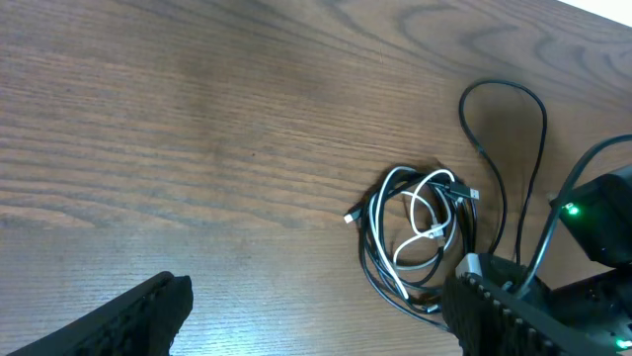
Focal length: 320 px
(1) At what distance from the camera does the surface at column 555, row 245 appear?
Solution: 46.2 cm
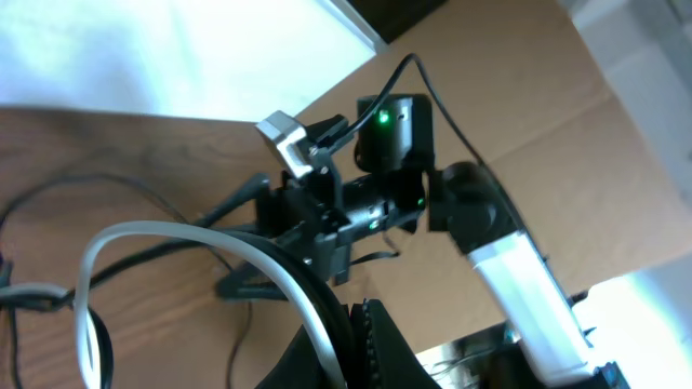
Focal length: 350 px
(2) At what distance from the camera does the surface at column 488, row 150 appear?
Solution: 91.3 cm
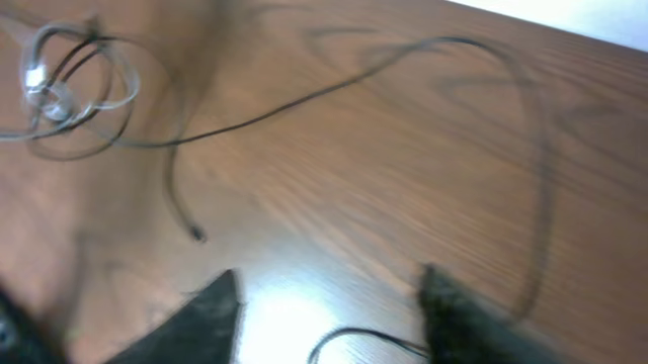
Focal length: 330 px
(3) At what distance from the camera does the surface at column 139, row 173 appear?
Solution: 54.0 cm
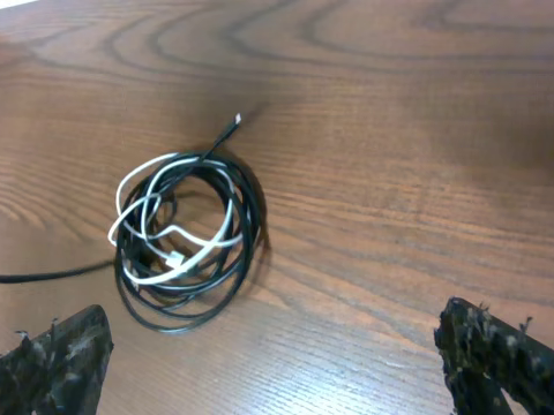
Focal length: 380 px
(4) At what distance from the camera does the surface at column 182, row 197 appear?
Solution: 36.5 cm
